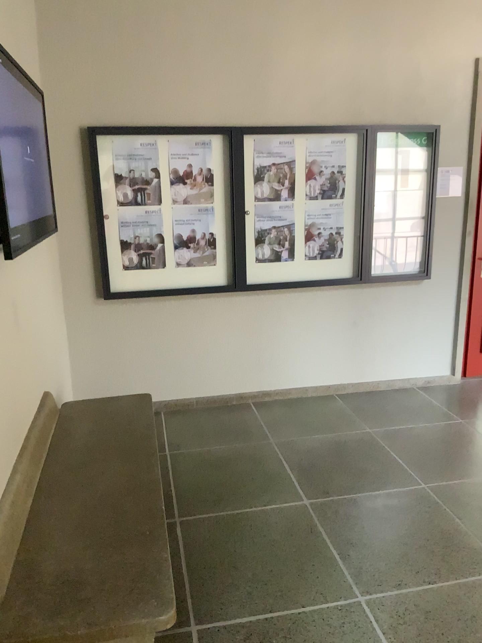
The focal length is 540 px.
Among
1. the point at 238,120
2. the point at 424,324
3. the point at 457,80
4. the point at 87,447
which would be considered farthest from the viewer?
the point at 424,324

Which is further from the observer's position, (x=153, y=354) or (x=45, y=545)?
(x=153, y=354)

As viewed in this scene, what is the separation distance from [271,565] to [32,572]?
3.49 ft

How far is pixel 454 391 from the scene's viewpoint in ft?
13.7

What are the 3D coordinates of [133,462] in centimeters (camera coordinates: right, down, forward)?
(-46, 64, 232)

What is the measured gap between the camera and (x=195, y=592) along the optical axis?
219cm

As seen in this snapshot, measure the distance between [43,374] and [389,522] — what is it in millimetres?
1865

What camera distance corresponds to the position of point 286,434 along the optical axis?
140 inches

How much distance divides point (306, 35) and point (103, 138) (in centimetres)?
153

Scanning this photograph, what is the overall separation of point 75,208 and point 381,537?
2687 millimetres

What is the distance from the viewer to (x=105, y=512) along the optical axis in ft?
6.44

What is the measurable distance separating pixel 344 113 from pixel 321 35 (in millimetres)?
527

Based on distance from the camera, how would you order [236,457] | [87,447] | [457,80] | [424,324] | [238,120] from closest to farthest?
[87,447]
[236,457]
[238,120]
[457,80]
[424,324]

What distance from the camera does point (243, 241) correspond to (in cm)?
385

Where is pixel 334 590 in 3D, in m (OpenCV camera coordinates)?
(0.38, 1.13, 2.19)

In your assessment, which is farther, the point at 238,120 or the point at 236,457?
the point at 238,120

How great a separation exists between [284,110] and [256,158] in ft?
1.22

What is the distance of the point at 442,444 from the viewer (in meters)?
3.36

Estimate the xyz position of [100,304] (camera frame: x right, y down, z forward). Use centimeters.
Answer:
(-97, -7, 373)

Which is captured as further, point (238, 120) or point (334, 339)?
point (334, 339)

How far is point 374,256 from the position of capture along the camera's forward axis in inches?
159

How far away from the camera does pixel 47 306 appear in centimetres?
301

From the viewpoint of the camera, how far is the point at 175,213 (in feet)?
12.1
